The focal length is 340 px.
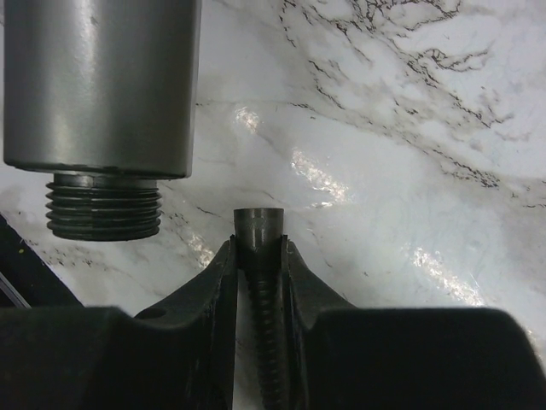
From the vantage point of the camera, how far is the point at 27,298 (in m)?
0.170

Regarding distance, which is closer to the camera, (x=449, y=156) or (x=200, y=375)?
(x=200, y=375)

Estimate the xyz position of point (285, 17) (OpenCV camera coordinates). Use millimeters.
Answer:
(5, -94, 166)

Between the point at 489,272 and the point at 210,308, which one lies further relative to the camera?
the point at 489,272

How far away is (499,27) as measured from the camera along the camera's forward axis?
15.2 cm

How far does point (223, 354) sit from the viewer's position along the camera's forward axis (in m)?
0.107

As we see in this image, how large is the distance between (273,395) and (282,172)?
97 mm

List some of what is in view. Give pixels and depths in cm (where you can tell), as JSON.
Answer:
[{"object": "handle thread", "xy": [105, 206]}, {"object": "hose", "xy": [258, 229], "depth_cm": 14.0}]

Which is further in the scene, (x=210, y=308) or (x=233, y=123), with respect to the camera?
(x=233, y=123)

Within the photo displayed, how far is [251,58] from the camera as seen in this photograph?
16.6 centimetres

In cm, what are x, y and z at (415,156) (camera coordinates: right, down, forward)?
(6.4, -2.3, 15.1)

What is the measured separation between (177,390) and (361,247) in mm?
106

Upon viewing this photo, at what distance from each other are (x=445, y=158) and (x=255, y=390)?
13.5 centimetres

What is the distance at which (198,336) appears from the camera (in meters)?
0.073

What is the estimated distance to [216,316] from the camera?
0.307 ft

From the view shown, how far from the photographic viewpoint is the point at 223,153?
16.3 cm

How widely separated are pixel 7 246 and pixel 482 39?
0.256 metres

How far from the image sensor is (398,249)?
14.8 centimetres
